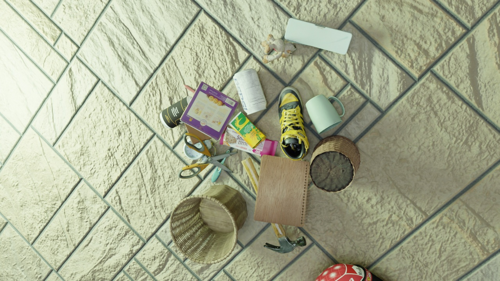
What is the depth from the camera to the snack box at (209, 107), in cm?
117.9
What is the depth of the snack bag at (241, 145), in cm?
122.0
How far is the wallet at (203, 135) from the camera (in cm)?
122.0
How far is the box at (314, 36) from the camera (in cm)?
109.1
